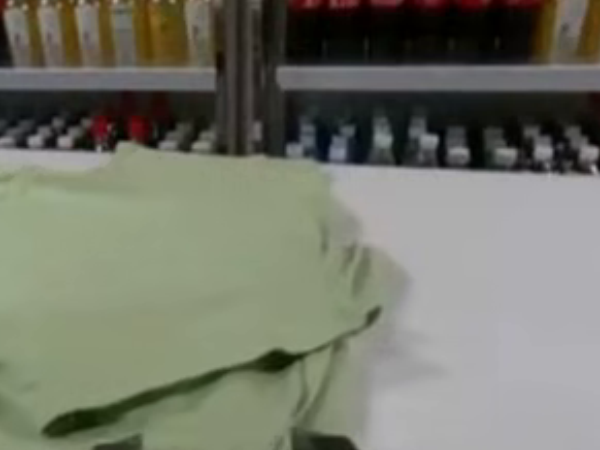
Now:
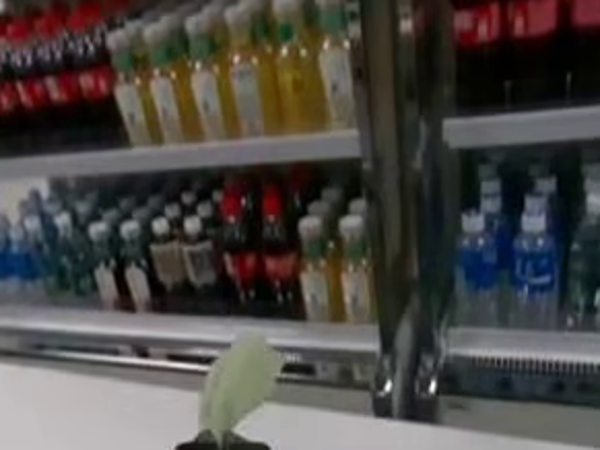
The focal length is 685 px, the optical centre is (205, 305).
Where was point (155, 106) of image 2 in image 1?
[40, 30]
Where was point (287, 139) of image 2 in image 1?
[154, 70]
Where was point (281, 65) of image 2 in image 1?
[152, 8]
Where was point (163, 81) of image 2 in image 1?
[50, 9]
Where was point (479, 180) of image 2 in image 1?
[299, 123]
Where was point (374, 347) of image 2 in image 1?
hidden
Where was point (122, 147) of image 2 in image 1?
[5, 66]
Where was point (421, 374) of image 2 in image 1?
hidden
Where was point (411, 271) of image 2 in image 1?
hidden
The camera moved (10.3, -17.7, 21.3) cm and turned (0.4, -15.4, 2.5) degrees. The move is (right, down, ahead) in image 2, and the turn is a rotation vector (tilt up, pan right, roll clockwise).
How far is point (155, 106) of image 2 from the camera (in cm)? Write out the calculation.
In image 1: (40, 30)
Lens distortion: small
Without the rotation = (40, 30) rotated by (-0.4, 15.4, -2.5) degrees = (216, 47)
Parallax in x = 216 - 155 = 61 px
Pixels from centre = 216 - 205 = 11 px
Depth = (focal length · move right - pixels from centre · move ahead) / parallax = (685 · 10.3 - 11 · 21.3) / 61 = (7055.5 - 234.3) / 61 = 6821.2 / 61 = 111.8 cm
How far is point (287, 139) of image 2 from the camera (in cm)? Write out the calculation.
In image 1: (154, 70)
Lens distortion: small
Without the rotation = (154, 70) rotated by (-0.4, 15.4, -2.5) degrees = (329, 70)
Parallax in y = 70 - 139 = -69 px
Pixels from centre = 70 - 305 = -235 px
Depth = (focal length · move down - pixels from centre · move ahead) / parallax = (685 · (-17.7) - (-235) · 21.3) / (-69) = (-12124.5 - (-5005.5)) / (-69) = -7119 / (-69) = 103.2 cm
